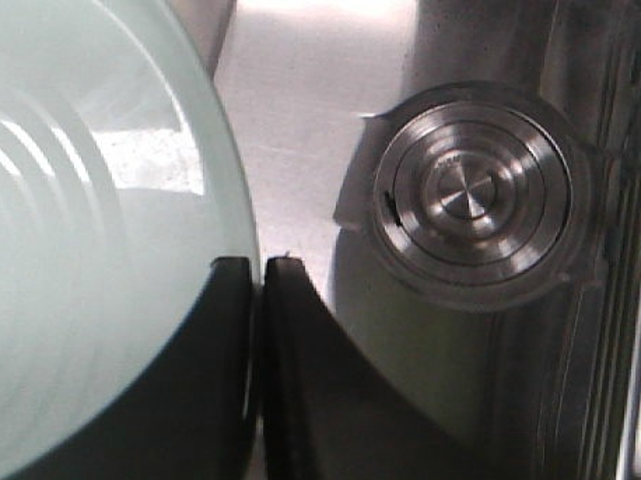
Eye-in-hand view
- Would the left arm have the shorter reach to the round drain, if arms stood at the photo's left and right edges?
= no
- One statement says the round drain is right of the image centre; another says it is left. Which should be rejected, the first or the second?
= the second
